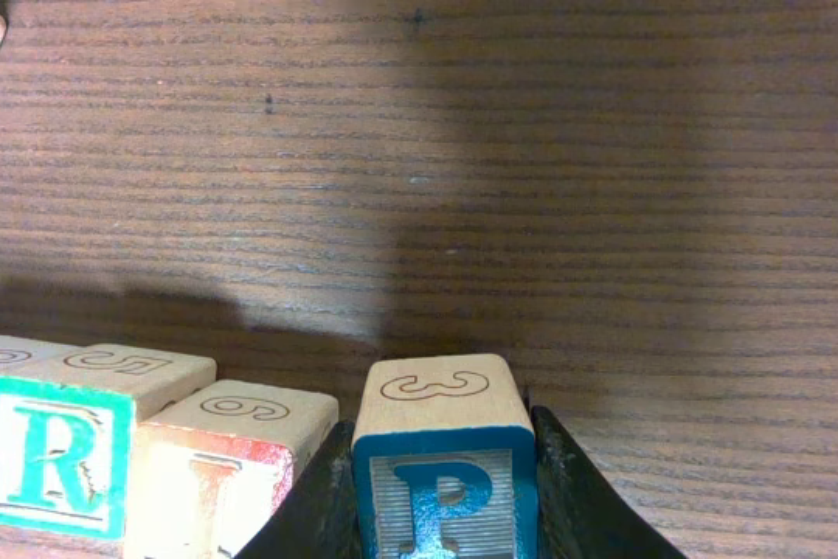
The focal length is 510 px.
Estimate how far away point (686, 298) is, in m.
0.110
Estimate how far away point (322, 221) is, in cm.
11.5
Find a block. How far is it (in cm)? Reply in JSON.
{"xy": [443, 441], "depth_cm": 7.9}
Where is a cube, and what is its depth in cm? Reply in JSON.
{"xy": [64, 409], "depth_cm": 8.9}
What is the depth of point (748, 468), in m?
0.111
